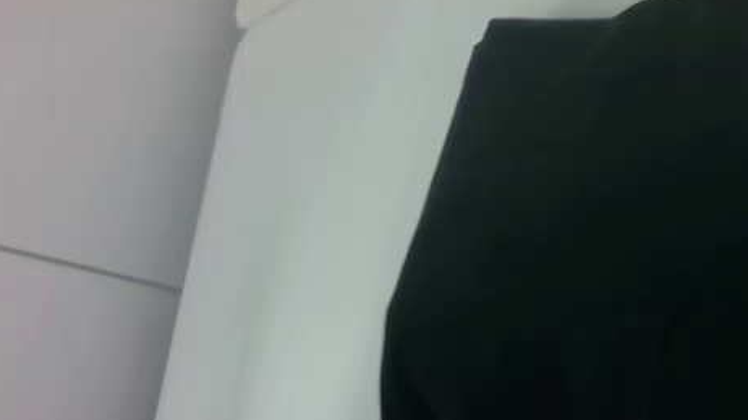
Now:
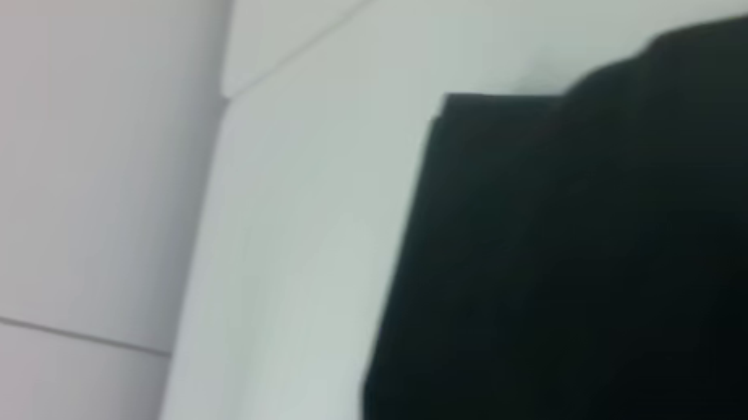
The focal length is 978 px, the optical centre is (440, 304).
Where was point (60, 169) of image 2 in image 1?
[69, 97]
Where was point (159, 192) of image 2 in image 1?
[169, 123]
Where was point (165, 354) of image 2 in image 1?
[176, 290]
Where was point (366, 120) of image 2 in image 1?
[390, 54]
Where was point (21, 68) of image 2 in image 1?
out of view
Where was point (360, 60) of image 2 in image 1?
out of view
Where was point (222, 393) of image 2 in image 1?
[234, 330]
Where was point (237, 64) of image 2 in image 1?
out of view
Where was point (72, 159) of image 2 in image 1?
[80, 87]
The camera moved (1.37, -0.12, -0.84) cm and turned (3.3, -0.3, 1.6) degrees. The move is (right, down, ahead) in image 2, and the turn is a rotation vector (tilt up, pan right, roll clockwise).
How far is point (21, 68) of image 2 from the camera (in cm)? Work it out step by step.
In image 1: out of view, so can't triangulate
Depth ≈ 78.0 cm
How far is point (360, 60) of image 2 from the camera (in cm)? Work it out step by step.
In image 1: out of view, so can't triangulate
Depth ≈ 58.8 cm
